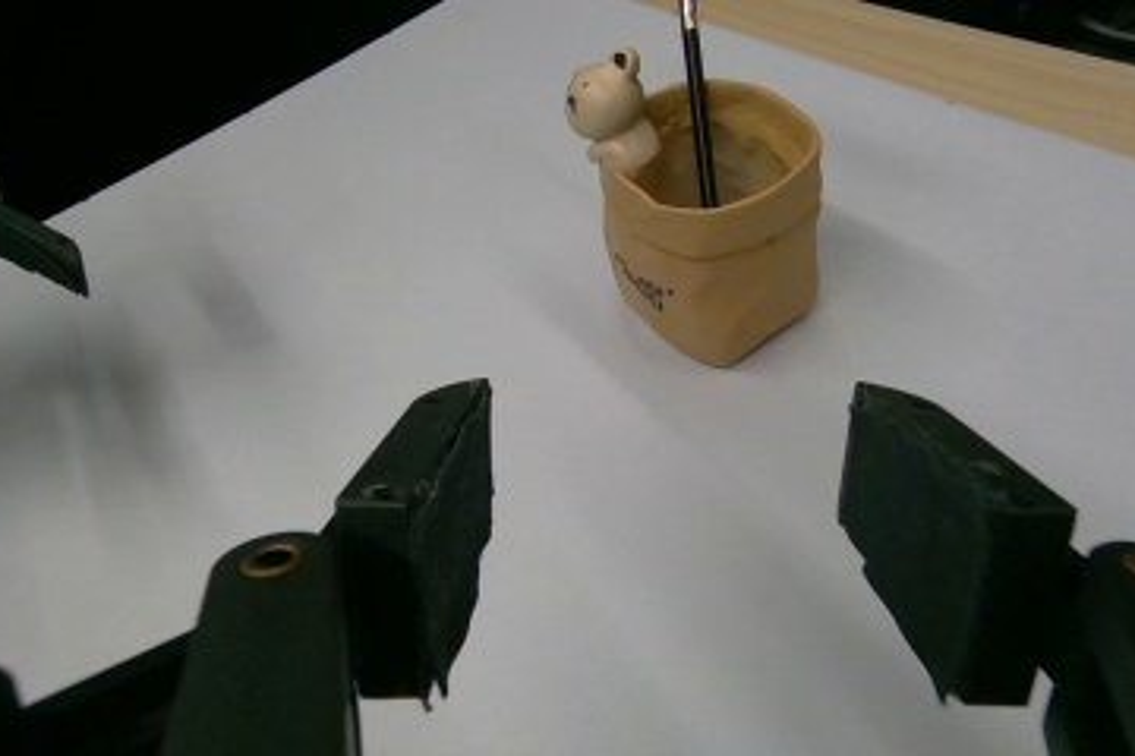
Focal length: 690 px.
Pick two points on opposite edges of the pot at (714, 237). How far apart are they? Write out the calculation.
Actual span: about 7.4 cm
Opposite edges: (603, 223), (818, 223)
Span in pixels = 818 - 603 = 215 px
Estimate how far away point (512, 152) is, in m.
0.383
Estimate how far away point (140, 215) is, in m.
0.444
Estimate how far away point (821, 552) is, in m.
0.208
